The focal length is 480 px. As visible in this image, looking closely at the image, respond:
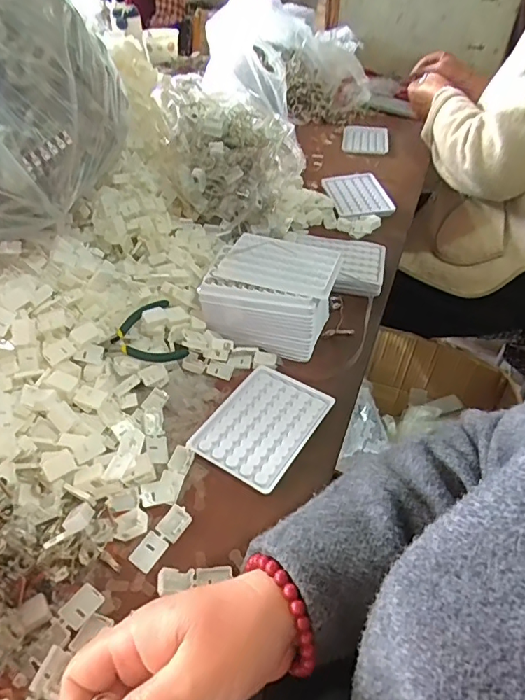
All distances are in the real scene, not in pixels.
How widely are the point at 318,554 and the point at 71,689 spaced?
0.448 ft

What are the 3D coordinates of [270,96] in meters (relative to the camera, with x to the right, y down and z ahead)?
(0.017, -0.534, 1.011)

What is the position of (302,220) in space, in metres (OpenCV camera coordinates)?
(0.064, -0.209, 0.775)

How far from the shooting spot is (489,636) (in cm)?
20.0

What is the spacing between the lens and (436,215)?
1.02 m

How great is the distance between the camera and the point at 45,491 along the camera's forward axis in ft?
1.34

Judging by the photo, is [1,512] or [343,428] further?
[343,428]

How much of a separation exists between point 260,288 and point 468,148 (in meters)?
0.57

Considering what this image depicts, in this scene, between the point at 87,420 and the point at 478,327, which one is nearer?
the point at 87,420

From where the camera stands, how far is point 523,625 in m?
0.20

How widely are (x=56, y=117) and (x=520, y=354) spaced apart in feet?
3.55

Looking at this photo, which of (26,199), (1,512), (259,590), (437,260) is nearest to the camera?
(259,590)

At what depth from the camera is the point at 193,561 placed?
38.1 centimetres

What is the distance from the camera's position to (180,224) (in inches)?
26.93

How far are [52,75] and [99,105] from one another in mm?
104

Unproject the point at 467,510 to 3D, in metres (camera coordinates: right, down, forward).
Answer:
(0.096, 0.075, 0.225)

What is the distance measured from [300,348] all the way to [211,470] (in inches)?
6.95

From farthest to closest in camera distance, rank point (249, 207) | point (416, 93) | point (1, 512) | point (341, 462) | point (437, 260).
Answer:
point (416, 93), point (437, 260), point (341, 462), point (249, 207), point (1, 512)

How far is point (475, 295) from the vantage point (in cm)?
97.0

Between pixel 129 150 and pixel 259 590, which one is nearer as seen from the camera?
pixel 259 590

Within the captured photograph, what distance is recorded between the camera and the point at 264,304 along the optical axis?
0.51 metres

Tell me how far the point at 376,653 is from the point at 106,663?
0.430 ft

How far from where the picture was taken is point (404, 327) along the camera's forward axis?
1.12 metres
